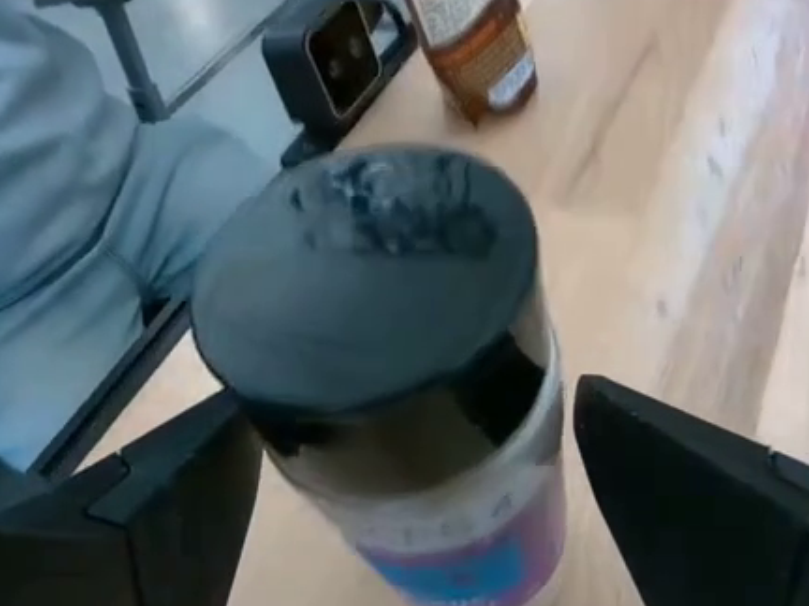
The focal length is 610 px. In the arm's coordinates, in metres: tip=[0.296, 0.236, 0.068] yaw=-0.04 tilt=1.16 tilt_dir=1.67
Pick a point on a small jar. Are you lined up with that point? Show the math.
Small jar: at (392, 388)
Where the gripper would land if lowered vertically: (477, 542)
Gap right in the image: about 0.005 m, after correcting for the viewing angle (in raw pixels, the point is left of the landing spot)
Gap up in the image: about -0.027 m, after correcting for the viewing angle (in raw pixels, the point is above the landing spot)
Image right, in the arm's axes = (cos(yaw), sin(yaw)) = (cos(-0.04), sin(-0.04)) = (0.999, -0.040)
Image up, in the arm's axes = (-sin(yaw), cos(yaw)) = (0.040, 0.999)
Move = gap right * image right + gap up * image up = 0.005 * (0.999, -0.040) + (-0.027) * (0.040, 0.999) = (0.004, -0.027) m
Goal = tip + move = (0.296, 0.236) + (0.004, -0.027) = (0.300, 0.209) m
Length of the move = sqrt(0.004^2 + (-0.027)^2) = 0.027 m
Lined up (within 0.02 m)? 0.027 >= 0.02, so no
